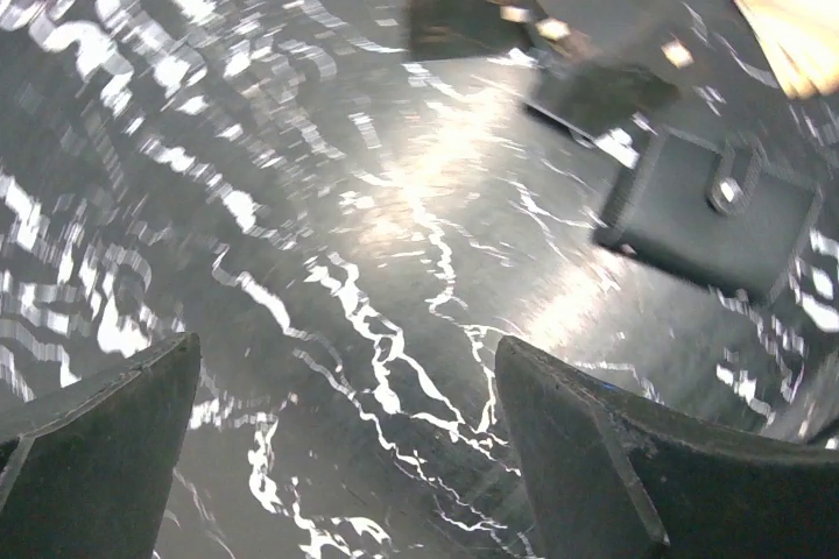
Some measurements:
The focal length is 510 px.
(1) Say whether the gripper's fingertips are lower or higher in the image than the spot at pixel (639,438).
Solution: Higher.
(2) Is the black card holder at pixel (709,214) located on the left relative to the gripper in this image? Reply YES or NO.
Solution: NO.
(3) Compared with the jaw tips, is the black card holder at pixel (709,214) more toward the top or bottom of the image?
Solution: Top.
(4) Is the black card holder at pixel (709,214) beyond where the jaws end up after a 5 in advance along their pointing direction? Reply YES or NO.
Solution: YES.
